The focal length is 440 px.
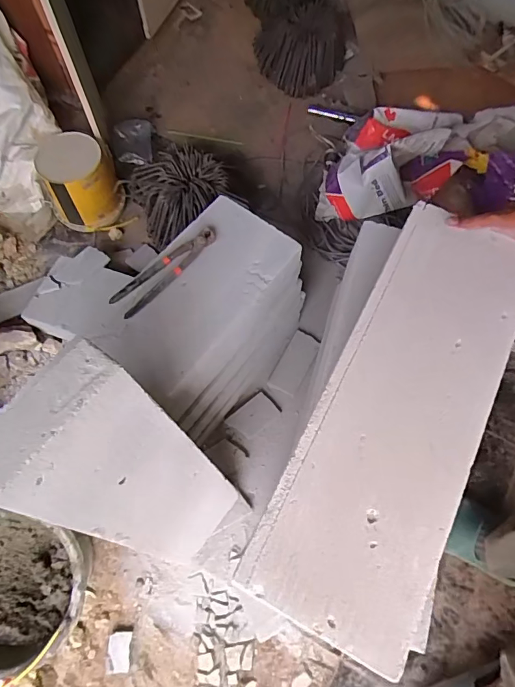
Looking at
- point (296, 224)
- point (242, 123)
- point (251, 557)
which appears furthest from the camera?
point (242, 123)

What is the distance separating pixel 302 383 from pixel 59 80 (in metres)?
1.177

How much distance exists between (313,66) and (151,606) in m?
1.621

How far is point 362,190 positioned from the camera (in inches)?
45.31

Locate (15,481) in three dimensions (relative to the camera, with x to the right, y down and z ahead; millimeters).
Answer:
(-245, 139, 447)

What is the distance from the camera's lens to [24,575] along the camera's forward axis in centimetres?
90.1

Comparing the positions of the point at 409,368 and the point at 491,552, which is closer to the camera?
the point at 409,368

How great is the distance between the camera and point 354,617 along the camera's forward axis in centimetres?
47.9

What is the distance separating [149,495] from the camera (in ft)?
2.207

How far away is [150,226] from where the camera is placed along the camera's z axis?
1.233 m

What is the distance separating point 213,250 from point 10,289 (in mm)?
699

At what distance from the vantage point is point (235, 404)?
1.085 metres

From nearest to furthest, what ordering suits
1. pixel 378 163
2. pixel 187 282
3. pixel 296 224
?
pixel 187 282, pixel 378 163, pixel 296 224

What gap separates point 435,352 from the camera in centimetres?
59.7

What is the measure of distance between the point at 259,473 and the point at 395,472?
0.528 m

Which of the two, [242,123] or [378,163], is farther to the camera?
[242,123]

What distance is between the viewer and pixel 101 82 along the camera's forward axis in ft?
4.734

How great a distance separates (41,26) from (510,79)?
149.4 centimetres

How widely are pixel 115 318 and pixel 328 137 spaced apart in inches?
39.88

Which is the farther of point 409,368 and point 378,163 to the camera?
point 378,163

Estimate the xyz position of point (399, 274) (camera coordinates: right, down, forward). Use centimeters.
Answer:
(20.2, -9.8, 62.9)

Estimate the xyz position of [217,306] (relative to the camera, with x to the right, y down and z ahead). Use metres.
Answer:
(-0.072, -0.067, 0.793)

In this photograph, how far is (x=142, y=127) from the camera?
1361 mm
